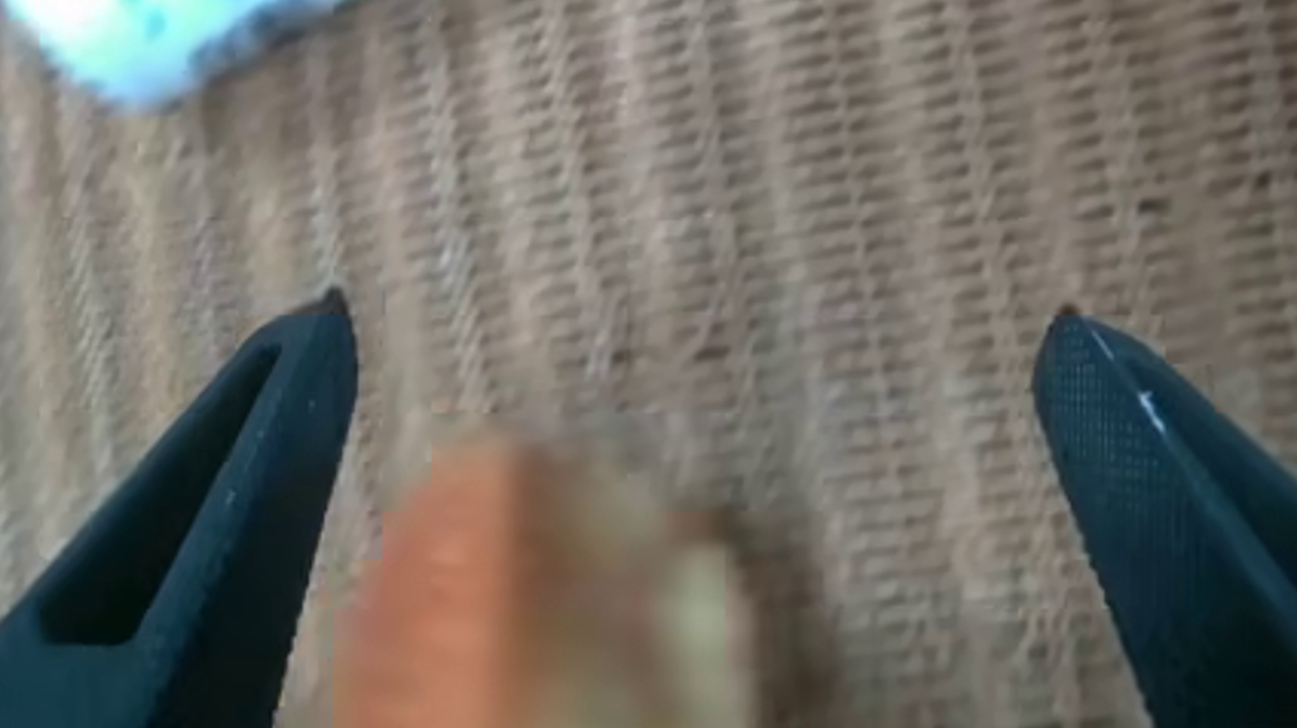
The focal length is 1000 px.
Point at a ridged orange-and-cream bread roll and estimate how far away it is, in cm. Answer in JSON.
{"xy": [549, 622], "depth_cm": 15.0}
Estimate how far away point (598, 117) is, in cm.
22.2
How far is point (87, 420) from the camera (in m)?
0.229
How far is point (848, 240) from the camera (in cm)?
21.5
